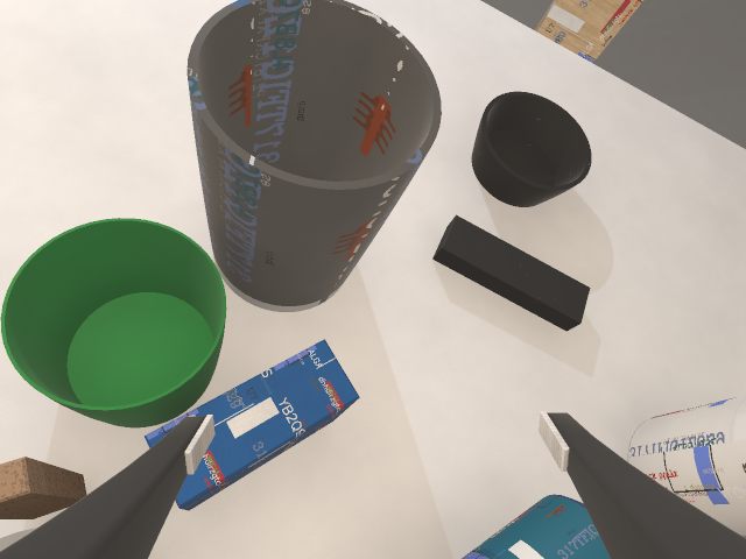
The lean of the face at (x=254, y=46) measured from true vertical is 2 deg.
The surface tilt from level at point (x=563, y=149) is 76 deg.
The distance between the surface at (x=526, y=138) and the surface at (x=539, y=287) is 12.5 centimeters.
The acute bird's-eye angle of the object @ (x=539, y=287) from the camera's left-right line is 24 deg.
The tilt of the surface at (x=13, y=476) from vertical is 90 deg.
